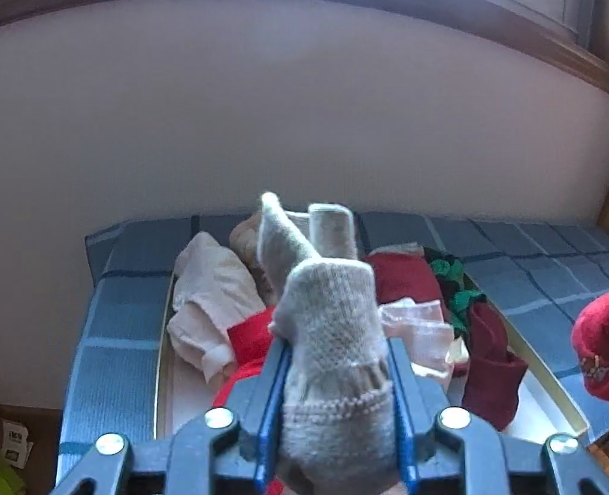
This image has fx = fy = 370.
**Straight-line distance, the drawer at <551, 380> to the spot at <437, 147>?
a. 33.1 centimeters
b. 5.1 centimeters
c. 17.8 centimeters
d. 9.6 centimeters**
a. 33.1 centimeters

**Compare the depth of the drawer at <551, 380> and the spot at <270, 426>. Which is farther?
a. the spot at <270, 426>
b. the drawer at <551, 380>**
b. the drawer at <551, 380>

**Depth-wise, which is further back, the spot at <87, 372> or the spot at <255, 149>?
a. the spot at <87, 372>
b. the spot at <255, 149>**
b. the spot at <255, 149>

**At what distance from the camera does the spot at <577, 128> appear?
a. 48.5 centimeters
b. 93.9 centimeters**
a. 48.5 centimeters

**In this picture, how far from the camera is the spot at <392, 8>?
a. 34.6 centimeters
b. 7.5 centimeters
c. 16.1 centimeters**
a. 34.6 centimeters

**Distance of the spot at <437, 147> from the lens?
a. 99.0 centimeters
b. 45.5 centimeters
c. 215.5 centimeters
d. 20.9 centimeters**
b. 45.5 centimeters

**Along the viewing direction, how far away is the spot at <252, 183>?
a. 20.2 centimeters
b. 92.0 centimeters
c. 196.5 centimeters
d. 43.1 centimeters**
d. 43.1 centimeters

